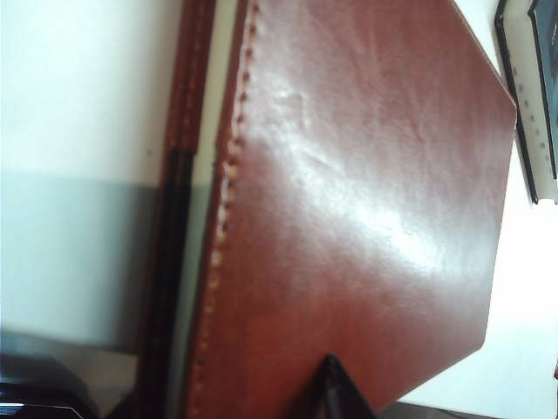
What's the 3D distance point (x=48, y=169) to point (x=260, y=356)? Tell me briefly.
=> Straight-line distance, point (x=48, y=169) to point (x=260, y=356): 5 cm.
Looking at this photo, is point (x=374, y=326) or point (x=48, y=169) farther from where the picture was taken? Use a full sentence.
=> Of point (x=374, y=326) and point (x=48, y=169), the camera is farther from point (x=374, y=326).
distance camera point (x=505, y=250)
Use a full sentence.
=> The range from the camera to point (x=505, y=250) is 34 cm.
What's the depth to point (x=86, y=98)? Use a full sentence.
=> From the lens, point (x=86, y=98) is about 7 cm away.
How far is point (x=198, y=369) from where the picture was taken? Use a full sentence.
=> Relative to the camera, point (x=198, y=369) sits at a depth of 7 cm.
Depth of point (x=260, y=356) from the viewer? Use a full sentence.
=> From the lens, point (x=260, y=356) is about 8 cm away.
